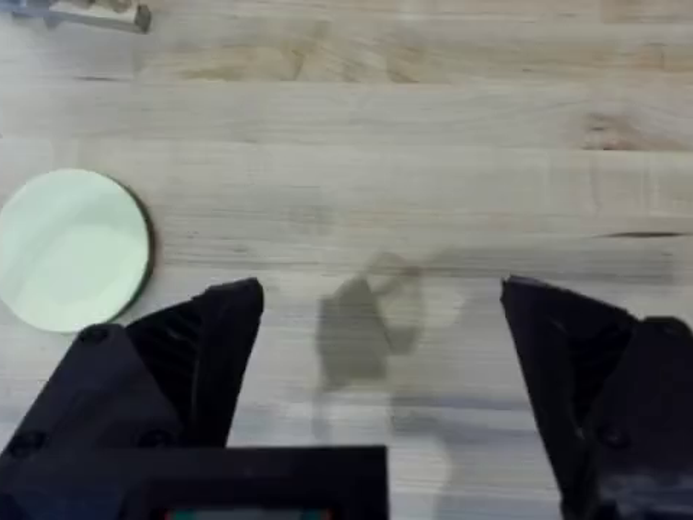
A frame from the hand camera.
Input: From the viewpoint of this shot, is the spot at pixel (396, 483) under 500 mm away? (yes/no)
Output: Yes.
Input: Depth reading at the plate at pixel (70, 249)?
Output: 391 mm.
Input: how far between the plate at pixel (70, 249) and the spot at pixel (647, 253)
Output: 404 mm.
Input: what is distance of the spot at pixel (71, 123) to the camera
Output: 398 mm.
